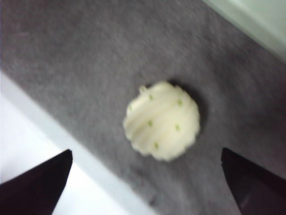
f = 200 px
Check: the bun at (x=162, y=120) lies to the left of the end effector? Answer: No.
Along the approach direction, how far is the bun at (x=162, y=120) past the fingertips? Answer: Approximately 0.03 metres.
